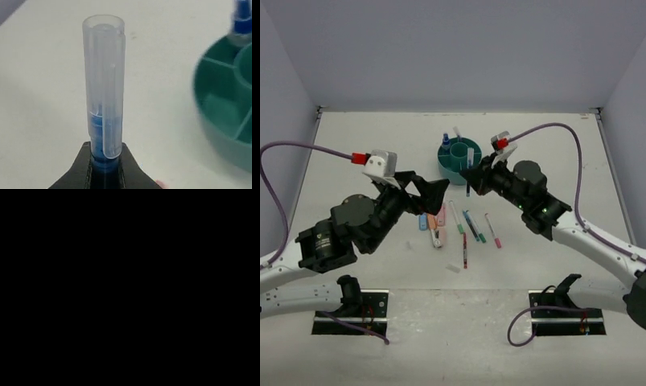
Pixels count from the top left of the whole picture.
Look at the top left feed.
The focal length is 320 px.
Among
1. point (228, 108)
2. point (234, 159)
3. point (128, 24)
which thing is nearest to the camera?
point (234, 159)

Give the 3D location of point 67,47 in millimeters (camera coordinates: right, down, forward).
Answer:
(-105, -84, 573)

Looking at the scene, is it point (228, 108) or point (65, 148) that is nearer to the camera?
point (228, 108)

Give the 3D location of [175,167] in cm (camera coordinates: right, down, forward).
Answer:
(6.1, 9.0, 39.4)

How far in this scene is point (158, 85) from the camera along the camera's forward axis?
467 mm

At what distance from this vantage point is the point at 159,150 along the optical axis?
41.3 cm

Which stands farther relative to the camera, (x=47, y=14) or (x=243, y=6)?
(x=47, y=14)

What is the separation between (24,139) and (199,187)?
27.1cm

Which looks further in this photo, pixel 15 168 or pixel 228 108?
pixel 15 168

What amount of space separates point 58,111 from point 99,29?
16.90 inches

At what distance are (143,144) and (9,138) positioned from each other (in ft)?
0.727

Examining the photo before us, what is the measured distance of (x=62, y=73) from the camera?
0.543m

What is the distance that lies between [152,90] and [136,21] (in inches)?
5.89

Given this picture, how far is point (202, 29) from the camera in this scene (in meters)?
0.501

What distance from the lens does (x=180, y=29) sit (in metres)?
0.514

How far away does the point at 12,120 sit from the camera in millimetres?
518

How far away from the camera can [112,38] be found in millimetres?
85

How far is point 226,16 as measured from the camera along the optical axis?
500 millimetres

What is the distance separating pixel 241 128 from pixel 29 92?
0.368 m

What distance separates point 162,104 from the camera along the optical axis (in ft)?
1.471

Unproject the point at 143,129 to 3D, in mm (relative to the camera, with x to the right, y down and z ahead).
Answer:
(24, 47, 437)

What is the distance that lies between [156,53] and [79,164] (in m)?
0.401

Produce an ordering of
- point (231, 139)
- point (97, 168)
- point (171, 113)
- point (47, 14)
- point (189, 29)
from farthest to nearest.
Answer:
point (47, 14), point (189, 29), point (171, 113), point (231, 139), point (97, 168)
